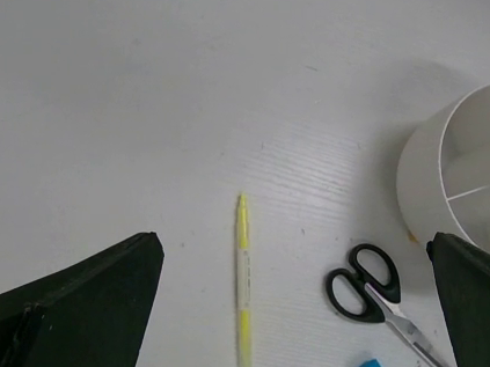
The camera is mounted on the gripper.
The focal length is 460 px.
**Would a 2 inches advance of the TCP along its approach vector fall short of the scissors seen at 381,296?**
yep

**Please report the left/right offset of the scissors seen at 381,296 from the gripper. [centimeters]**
Estimate: 6.4 centimeters to the right.

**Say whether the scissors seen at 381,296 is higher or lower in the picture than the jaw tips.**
The scissors seen at 381,296 is lower in the picture.

